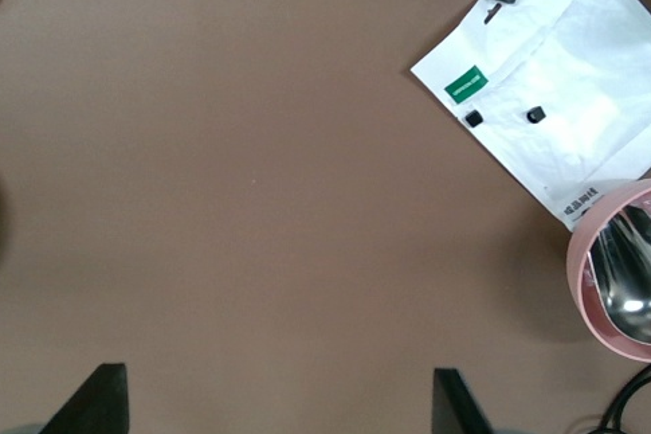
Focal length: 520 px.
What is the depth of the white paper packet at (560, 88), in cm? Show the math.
Physical size ≈ 20.9 cm
Edge pixels: (491, 152), (646, 10)
Size in pixels = sqrt((646 - 491)^2 + (152 - 10)^2) = 210 px
Depth = focal length * physical size / size in pixels = 520 * 20.9 / 210 = 51.8 cm
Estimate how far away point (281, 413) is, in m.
0.659
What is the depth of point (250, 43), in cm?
54.2
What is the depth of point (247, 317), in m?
0.623
